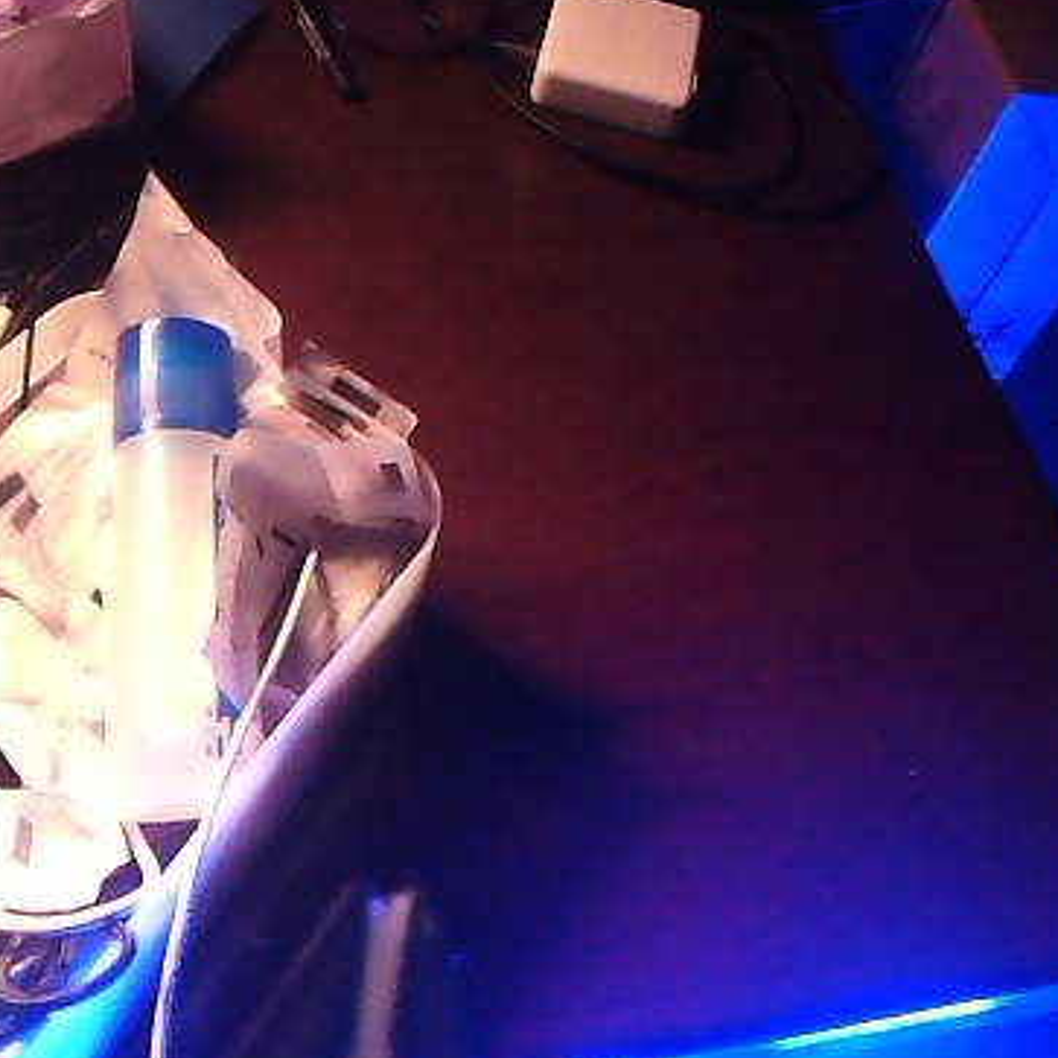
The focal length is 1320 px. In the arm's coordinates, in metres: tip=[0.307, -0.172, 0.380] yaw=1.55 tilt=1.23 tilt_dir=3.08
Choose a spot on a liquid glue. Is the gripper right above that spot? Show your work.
Liquid glue: pixel (164, 555)
Spot straight below the gripper: below the picture
Offset right in the picture ≈ -0.070 m
Offset up in the picture ≈ 0.188 m
Picture right, in the arm's axes = (cos(yaw), sin(yaw)) = (cos(1.55), sin(1.55)) = (0.021, 1.000)
Picture up, in the arm's axes = (-sin(yaw), cos(yaw)) = (-1.000, 0.021)
Move = offset right × picture right + offset up × picture up = -0.070 × (0.021, 1.000) + 0.188 × (-1.000, 0.021) = (-0.189, -0.066) m
New position = tip + move = (0.307, -0.172) + (-0.189, -0.066) = (0.118, -0.238) m
Distance to move = √((-0.189)² + (-0.066)²) = 0.200 m
Lined up (within 0.02 m)? 0.200 ≥ 0.02, so no
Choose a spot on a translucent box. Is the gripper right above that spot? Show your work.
Translucent box: pixel (324, 671)
Spot straight below the gripper: below the picture
Offset right in the picture ≈ -0.018 m
Offset up in the picture ≈ 0.153 m
Picture right, in the arm's axes = (cos(yaw), sin(yaw)) = (cos(1.55), sin(1.55)) = (0.021, 1.000)
Picture up, in the arm's axes = (-sin(yaw), cos(yaw)) = (-1.000, 0.021)
Move = offset right × picture right + offset up × picture up = -0.018 × (0.021, 1.000) + 0.153 × (-1.000, 0.021) = (-0.153, -0.015) m
New position = tip + move = (0.307, -0.172) + (-0.153, -0.015) = (0.154, -0.187) m
Distance to move = √((-0.153)² + (-0.015)²) = 0.154 m
Lined up (within 0.02 m)? 0.154 ≥ 0.02, so no
